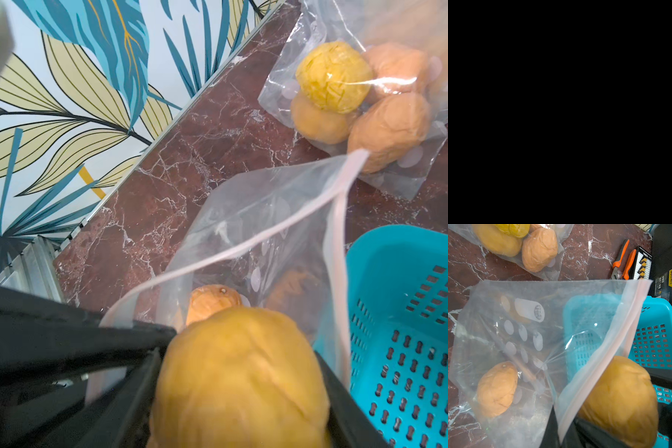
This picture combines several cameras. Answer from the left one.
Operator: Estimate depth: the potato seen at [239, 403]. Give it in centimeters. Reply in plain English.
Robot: The potato seen at [239, 403] appears at a camera distance of 6.4 centimeters.
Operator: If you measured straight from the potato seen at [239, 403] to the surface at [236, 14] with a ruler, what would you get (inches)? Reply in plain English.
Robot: The potato seen at [239, 403] and the surface at [236, 14] are 25.9 inches apart.
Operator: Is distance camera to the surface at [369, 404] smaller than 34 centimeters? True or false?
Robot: true
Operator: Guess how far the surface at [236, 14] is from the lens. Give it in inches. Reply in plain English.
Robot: The z-distance from the camera to the surface at [236, 14] is 21.0 inches.
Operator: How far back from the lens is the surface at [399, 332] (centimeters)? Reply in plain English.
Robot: Relative to the camera, the surface at [399, 332] sits at a depth of 22.3 centimeters.
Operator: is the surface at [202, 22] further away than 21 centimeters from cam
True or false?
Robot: true
